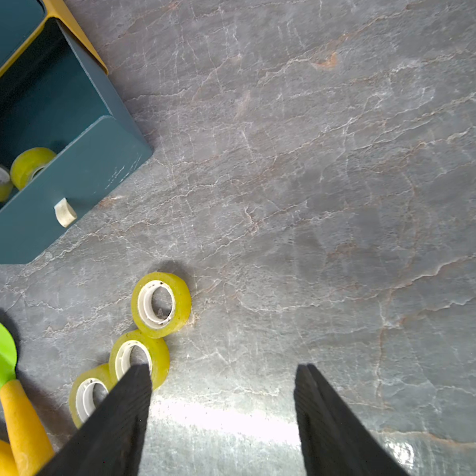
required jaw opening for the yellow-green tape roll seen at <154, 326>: 51 mm
